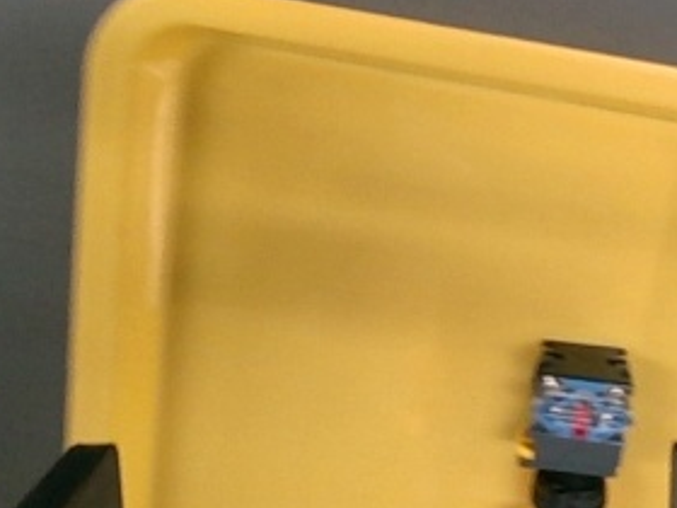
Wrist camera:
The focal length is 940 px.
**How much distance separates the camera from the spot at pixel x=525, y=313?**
14.1 in

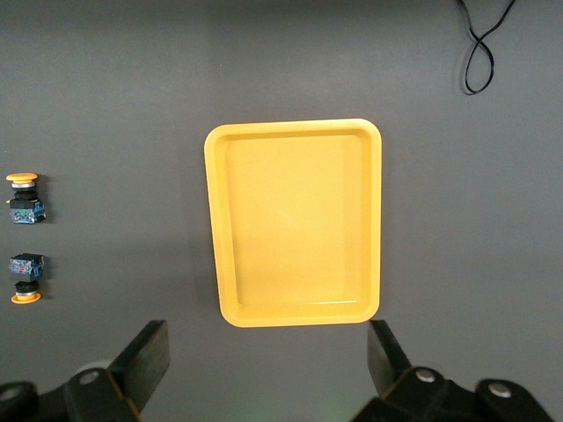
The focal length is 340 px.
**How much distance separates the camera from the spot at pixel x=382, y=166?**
21.3 in

